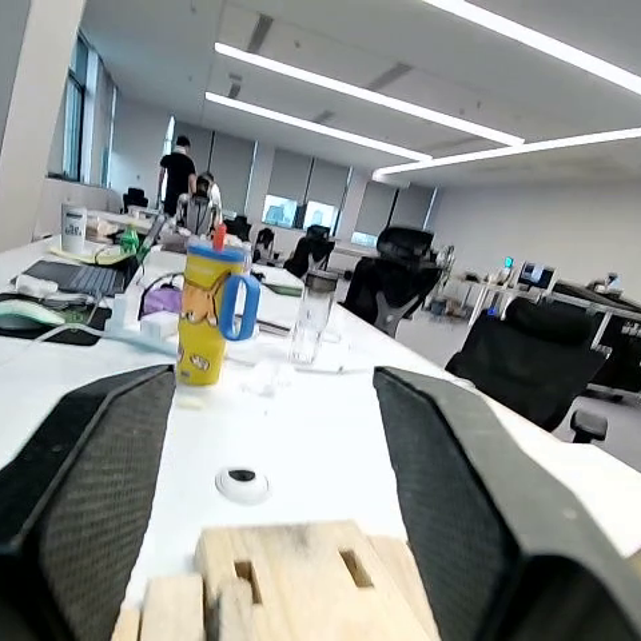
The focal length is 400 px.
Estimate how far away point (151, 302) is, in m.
0.804
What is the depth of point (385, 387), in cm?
9.2
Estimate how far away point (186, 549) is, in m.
0.316
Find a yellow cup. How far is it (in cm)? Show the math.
Position in the image: (215, 279)
Edge pixels: (211, 384), (226, 249)
Apparent span = √((226 - 211)² + (384 - 249)²) = 136 px
Real span ≈ 20.7 cm
Depth = focal length × real span / apparent span = 400 × 20.7 / 136 = 60.9 cm
